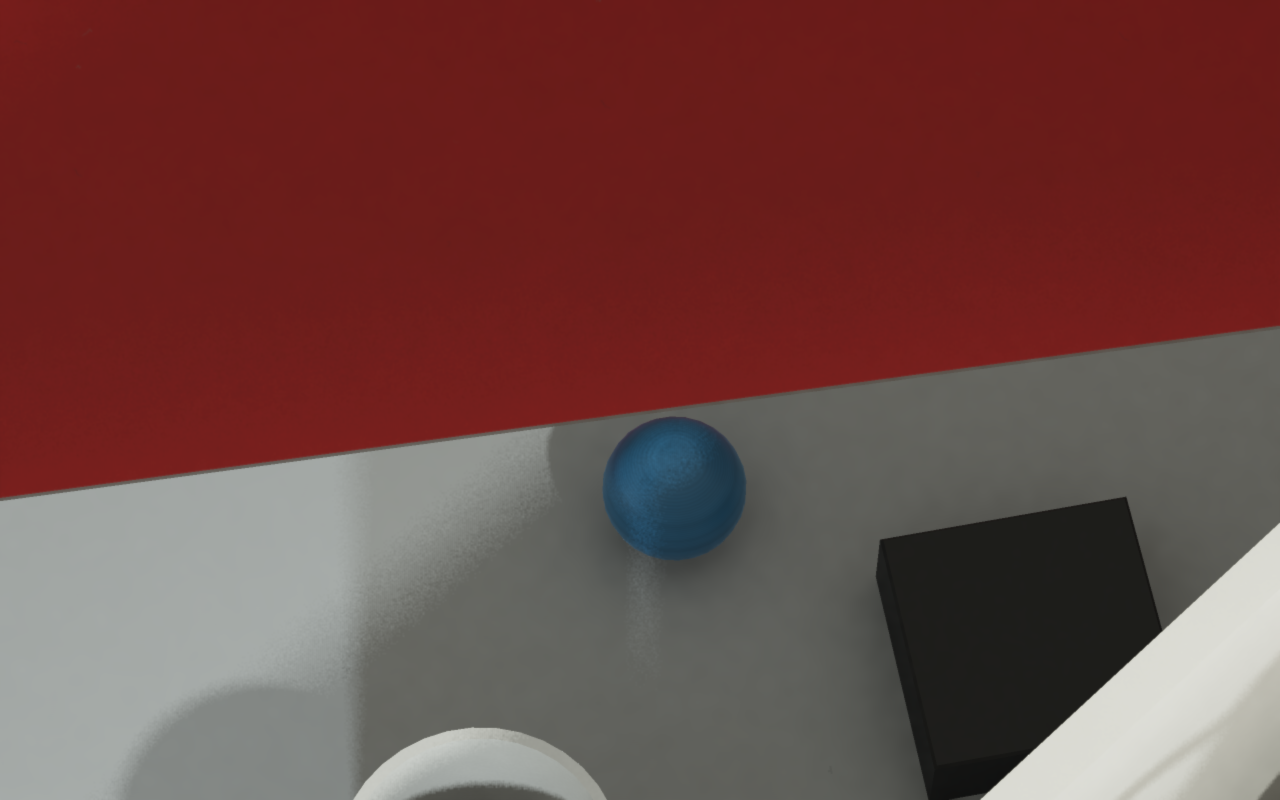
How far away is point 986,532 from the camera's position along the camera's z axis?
3.675ft

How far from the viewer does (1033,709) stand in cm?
109.7

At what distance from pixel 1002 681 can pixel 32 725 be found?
0.870 ft

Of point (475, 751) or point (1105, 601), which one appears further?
point (1105, 601)

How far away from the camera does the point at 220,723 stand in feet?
3.69

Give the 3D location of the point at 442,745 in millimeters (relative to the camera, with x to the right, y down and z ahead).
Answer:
(-50, 87, 1033)

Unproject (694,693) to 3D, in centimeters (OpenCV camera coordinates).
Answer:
(1.5, 8.1, 112.7)

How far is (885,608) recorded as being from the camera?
1.13 meters

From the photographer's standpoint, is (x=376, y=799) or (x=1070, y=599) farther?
(x=1070, y=599)

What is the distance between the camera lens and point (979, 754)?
1.09 m

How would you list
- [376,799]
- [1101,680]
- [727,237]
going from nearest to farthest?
[376,799]
[1101,680]
[727,237]

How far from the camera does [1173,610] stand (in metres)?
1.14

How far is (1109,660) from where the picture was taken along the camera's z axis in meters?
1.10

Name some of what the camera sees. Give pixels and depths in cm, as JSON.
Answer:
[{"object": "ball", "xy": [674, 488], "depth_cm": 111.4}]

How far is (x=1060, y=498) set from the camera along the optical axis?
1.15 metres

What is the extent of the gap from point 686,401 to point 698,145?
0.13 meters

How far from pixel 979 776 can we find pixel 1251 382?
151 mm

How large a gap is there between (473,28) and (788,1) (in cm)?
15.1
